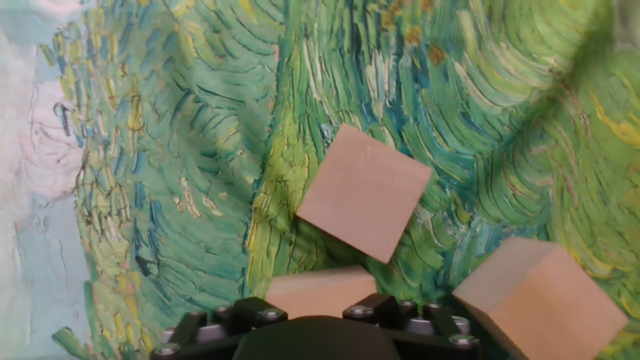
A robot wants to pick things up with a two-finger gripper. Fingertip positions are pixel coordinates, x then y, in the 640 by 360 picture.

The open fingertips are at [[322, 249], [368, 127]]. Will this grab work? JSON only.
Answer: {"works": true}

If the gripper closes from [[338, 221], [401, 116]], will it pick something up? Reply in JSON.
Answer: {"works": false, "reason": "finger_hits_object"}

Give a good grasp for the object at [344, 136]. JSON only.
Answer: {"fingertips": [[300, 164], [414, 223]]}

